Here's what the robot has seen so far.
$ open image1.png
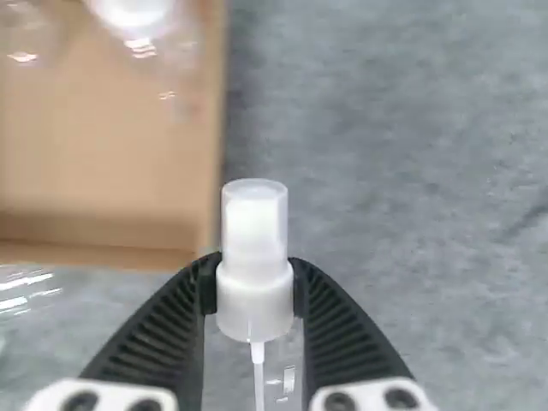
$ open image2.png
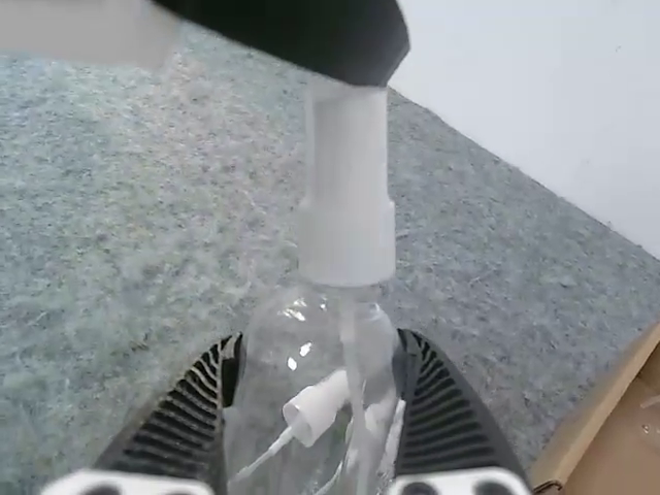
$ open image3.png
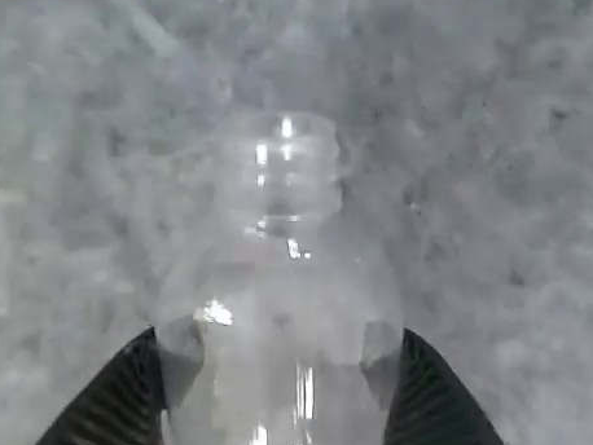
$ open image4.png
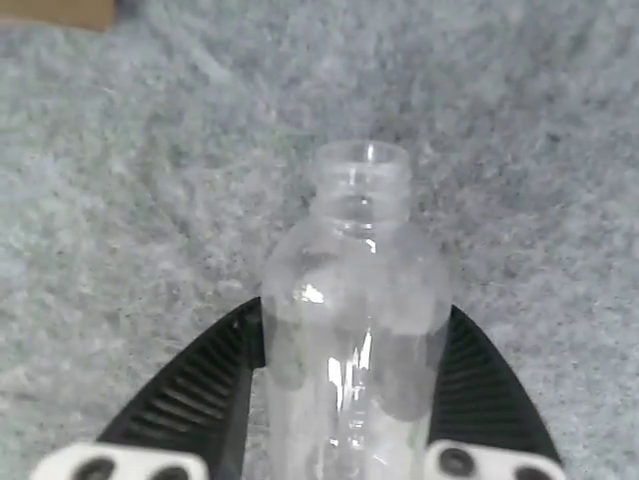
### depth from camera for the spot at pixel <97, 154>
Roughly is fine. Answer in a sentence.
I'd say 12 centimetres.

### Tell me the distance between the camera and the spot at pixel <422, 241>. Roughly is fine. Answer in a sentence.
Its depth is about 13 centimetres.

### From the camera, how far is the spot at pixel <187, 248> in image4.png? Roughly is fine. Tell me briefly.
Close to 13 centimetres.

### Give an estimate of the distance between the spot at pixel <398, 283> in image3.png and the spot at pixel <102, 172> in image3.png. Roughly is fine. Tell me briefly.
Somewhere around 7 centimetres.

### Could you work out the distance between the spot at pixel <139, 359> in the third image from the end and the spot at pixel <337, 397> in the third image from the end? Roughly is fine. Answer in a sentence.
I'd say 13 centimetres.

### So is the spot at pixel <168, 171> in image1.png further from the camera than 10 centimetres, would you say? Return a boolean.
True

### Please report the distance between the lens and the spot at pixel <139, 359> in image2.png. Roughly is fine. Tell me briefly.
22 centimetres, roughly.

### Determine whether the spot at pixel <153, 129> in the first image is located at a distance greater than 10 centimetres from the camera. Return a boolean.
True

